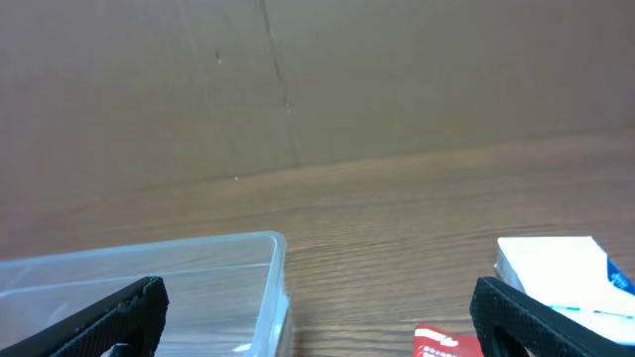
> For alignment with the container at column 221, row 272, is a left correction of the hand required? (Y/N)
Y
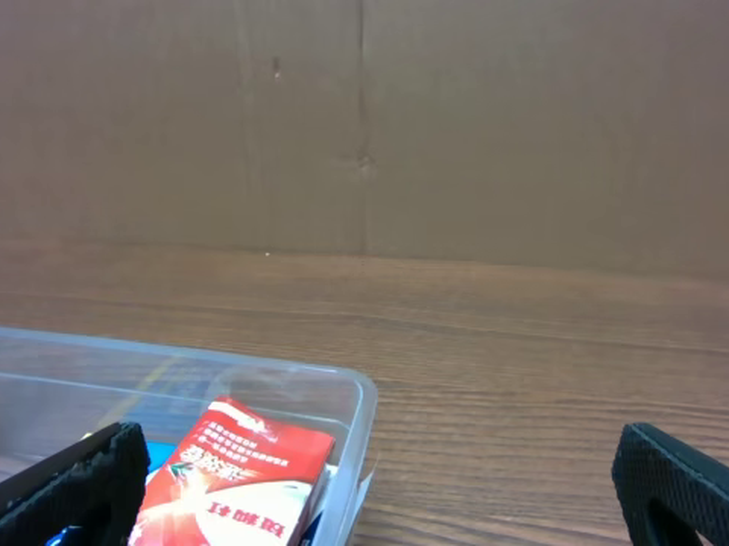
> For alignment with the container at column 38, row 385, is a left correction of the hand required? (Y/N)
Y
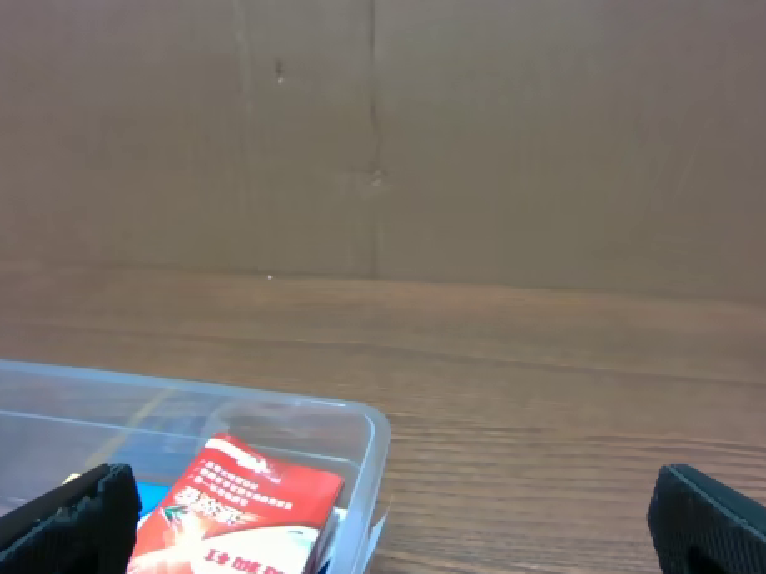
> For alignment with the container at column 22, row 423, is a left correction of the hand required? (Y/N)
Y
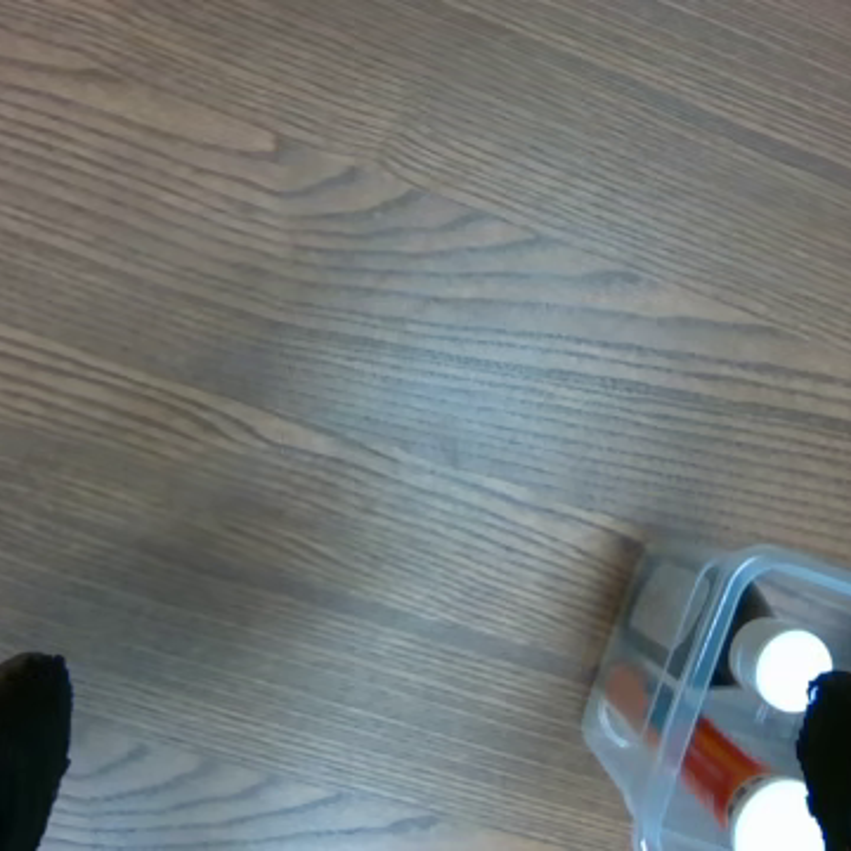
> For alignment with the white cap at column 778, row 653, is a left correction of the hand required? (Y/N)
N
